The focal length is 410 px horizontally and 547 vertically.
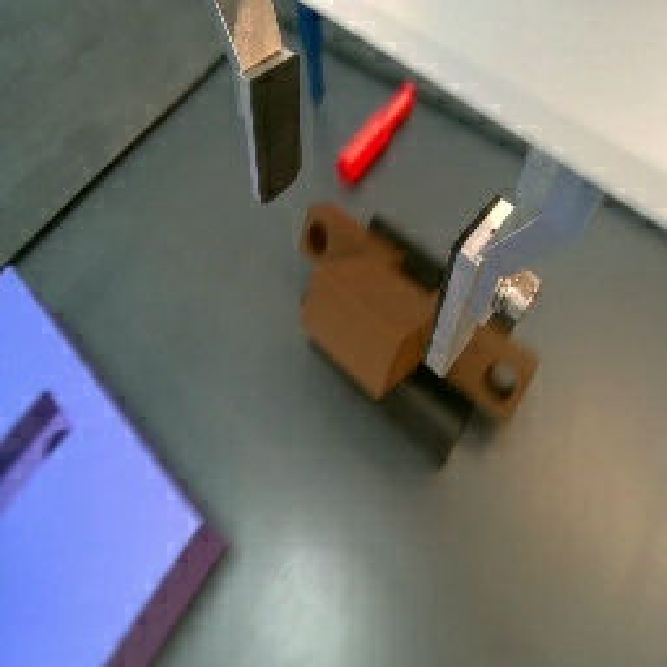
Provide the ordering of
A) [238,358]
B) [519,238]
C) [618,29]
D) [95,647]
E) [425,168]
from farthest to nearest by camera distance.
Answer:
[425,168] → [238,358] → [95,647] → [519,238] → [618,29]

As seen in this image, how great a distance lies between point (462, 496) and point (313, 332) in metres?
0.128

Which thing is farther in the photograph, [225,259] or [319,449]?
[225,259]

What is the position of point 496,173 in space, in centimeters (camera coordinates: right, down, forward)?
(15.5, -11.1, 36.9)

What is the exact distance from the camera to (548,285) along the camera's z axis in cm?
31.9

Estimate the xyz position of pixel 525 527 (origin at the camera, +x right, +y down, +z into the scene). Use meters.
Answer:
(0.125, 0.090, 0.255)

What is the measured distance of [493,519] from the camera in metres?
0.259

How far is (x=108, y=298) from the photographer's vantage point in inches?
14.20

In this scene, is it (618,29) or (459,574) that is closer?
(618,29)

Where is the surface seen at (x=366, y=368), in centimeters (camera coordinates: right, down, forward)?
(2.2, 1.3, 22.3)

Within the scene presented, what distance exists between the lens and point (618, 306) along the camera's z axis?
1.003ft

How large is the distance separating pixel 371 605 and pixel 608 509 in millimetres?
155

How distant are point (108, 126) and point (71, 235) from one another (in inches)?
3.68

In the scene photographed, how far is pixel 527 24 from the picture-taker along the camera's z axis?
0.061 m

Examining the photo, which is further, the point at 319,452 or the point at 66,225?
the point at 66,225

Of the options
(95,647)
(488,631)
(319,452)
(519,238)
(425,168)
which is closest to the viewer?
(519,238)

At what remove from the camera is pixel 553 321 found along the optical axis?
307mm

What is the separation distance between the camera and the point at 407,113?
0.402m

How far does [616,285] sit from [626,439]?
95 mm

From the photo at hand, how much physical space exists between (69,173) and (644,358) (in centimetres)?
51.3

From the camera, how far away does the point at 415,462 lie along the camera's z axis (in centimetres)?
27.7

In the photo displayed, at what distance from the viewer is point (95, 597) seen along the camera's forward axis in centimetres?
21.3

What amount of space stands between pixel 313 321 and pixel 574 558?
191mm
